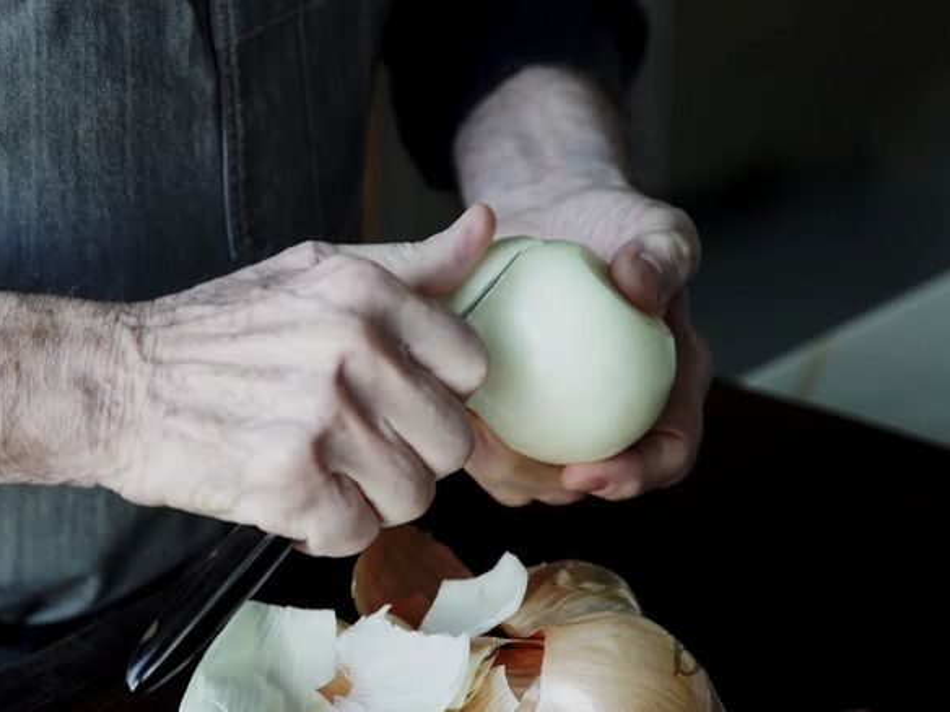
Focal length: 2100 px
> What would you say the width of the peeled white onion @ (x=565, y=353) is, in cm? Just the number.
8.7
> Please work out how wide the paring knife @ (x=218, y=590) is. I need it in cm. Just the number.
2.0
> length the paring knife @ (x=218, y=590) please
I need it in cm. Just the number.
20.6
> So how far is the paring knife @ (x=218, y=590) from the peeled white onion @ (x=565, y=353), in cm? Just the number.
14.7
